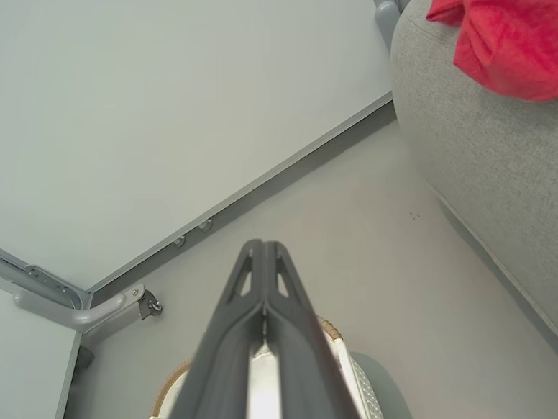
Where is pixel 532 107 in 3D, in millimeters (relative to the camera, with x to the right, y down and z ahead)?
(161, -65, 235)

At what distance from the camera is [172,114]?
66.8cm

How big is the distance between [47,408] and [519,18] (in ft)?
2.992

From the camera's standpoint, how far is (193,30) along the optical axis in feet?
1.933

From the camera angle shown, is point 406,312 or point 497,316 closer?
point 497,316

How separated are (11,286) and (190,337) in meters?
0.420

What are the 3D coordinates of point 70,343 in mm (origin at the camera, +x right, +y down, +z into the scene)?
(-491, 316, 782)

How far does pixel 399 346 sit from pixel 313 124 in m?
0.449

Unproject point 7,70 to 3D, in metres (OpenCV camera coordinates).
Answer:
(-0.459, -0.236, 0.560)

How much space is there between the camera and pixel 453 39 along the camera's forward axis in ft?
1.005

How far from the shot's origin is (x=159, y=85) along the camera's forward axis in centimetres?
63.1

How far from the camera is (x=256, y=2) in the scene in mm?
582

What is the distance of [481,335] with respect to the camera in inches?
17.92

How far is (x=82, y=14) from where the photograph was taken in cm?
53.8

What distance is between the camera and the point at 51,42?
551 mm

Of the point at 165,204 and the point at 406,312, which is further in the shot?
the point at 165,204

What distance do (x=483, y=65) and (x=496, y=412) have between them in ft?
1.251

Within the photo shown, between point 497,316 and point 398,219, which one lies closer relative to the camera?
point 497,316

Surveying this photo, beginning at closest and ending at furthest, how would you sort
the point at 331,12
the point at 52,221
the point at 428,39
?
the point at 428,39
the point at 331,12
the point at 52,221

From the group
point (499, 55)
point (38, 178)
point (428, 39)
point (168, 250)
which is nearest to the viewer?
point (499, 55)

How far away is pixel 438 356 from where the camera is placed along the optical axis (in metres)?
0.466

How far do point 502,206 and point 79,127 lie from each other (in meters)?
0.679

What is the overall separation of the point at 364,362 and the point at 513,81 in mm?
418
